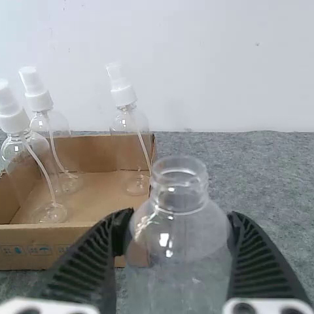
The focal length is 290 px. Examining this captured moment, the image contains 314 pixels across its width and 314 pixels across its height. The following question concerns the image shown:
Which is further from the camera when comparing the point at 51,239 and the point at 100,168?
the point at 100,168

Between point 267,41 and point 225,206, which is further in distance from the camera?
point 267,41

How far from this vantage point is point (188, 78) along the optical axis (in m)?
0.442

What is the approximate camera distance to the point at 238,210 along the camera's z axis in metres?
0.314

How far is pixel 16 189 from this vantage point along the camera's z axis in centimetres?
34.4

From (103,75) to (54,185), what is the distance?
0.202 m

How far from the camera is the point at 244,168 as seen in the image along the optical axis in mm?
379

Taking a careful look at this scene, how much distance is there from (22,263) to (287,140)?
1.221ft

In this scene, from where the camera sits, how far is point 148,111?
18.86 inches

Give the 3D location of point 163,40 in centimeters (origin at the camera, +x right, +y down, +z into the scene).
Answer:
(0.9, -16.5, 42.0)

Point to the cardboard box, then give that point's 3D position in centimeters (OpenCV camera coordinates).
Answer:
[3, 225], at (-12.1, 5.5, 24.4)

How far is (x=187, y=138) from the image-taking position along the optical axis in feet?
1.512

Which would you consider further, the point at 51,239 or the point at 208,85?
the point at 208,85

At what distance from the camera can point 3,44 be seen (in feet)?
1.509

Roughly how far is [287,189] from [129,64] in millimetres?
284

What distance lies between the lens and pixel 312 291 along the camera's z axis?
229 mm

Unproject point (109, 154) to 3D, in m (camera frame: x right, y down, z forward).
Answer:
(-0.060, -0.003, 0.381)

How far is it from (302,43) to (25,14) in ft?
1.275
